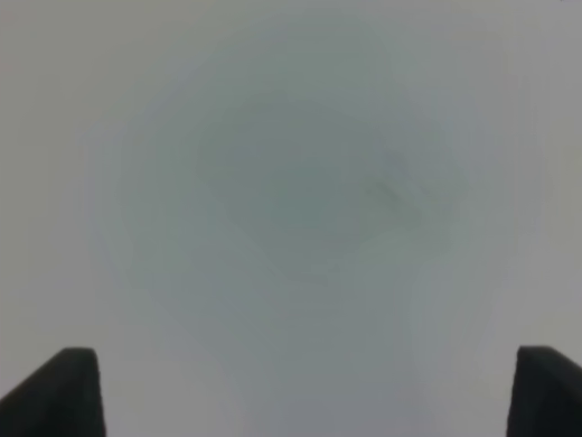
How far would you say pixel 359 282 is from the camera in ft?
1.303

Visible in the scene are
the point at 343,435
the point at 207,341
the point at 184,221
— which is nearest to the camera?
the point at 343,435

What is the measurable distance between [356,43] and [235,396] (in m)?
0.265

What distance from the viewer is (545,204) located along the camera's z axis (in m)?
0.415

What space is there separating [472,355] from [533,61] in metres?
0.220

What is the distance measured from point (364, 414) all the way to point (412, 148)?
17.4 cm

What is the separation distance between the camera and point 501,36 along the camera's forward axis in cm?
48.4

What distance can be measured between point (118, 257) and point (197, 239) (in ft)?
0.161

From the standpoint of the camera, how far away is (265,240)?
0.415m

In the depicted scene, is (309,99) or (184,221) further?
(309,99)

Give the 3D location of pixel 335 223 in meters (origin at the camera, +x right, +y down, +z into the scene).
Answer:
(0.027, 0.003, 0.418)

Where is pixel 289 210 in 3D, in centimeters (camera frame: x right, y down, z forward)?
(-0.1, -0.5, 42.5)

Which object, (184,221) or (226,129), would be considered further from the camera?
(226,129)

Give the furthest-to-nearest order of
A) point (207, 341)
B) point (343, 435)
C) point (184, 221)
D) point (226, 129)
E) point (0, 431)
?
point (226, 129)
point (184, 221)
point (207, 341)
point (343, 435)
point (0, 431)

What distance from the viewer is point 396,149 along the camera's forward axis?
1.450 ft

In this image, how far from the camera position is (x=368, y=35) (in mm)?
493

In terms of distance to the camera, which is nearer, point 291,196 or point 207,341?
point 207,341

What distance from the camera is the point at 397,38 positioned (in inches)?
19.27

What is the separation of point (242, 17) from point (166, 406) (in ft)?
0.954

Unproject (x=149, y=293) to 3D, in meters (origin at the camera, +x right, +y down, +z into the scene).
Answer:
(-0.083, 0.044, 0.402)

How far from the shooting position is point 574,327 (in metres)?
0.375

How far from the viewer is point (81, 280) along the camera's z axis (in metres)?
0.409

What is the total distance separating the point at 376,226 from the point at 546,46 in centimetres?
18.9
